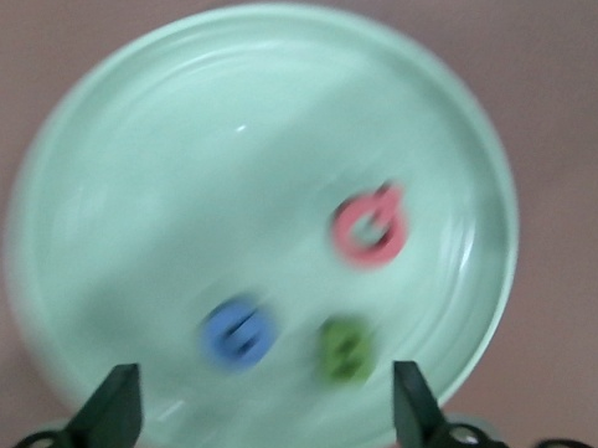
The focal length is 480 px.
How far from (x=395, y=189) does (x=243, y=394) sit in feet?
0.40

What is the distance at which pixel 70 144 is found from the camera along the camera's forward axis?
7.06 inches

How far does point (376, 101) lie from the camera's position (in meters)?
0.20

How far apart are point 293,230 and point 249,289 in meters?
0.03

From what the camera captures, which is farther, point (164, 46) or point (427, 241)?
point (427, 241)

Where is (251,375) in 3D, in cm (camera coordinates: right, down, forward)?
(-2.3, 7.2, 23.2)

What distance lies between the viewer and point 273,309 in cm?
22.4

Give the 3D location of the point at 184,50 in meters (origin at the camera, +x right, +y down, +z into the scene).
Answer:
(-0.043, -0.064, 0.175)

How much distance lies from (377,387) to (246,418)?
0.06m

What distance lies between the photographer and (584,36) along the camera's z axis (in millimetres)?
200

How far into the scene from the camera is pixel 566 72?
0.20 m

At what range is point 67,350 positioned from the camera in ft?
0.66

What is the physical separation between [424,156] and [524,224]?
6.2cm

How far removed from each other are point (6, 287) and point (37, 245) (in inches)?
1.78

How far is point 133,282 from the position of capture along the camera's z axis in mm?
213

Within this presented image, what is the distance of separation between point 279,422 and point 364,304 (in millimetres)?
70

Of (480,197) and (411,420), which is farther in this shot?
(480,197)

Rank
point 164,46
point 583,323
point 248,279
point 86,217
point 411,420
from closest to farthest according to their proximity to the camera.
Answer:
point 411,420 < point 164,46 < point 86,217 < point 248,279 < point 583,323

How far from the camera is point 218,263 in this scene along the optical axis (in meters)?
0.22

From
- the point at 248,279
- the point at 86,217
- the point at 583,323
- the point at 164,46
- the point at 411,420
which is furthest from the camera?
the point at 583,323

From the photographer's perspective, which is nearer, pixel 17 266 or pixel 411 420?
pixel 411 420

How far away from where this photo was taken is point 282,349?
0.23 metres

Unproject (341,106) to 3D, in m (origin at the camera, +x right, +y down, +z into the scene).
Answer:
(0.018, -0.049, 0.197)
